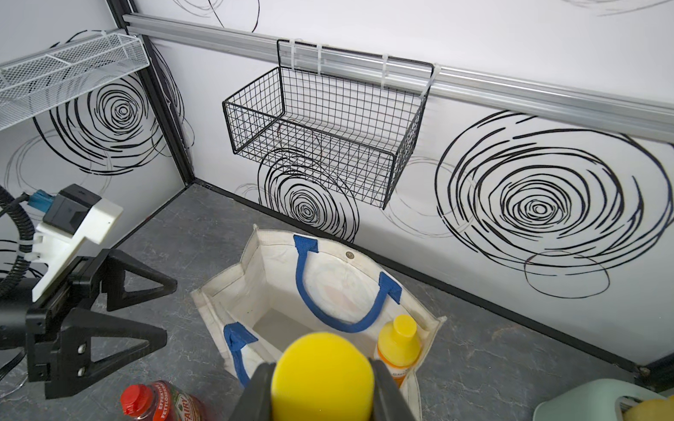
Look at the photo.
Query: is pixel [366, 3] further away than 0.2 m from cam
(yes/no)
Result: Yes
Query: Depth check: which is nearer the camera, pixel [577, 291] or pixel [305, 216]?
Result: Pixel [577, 291]
Query: How far away from the viewer does pixel [331, 53] sit?
Result: 0.454 m
Query: How far off is pixel [340, 121] from whoever took this picture?
Result: 0.534 m
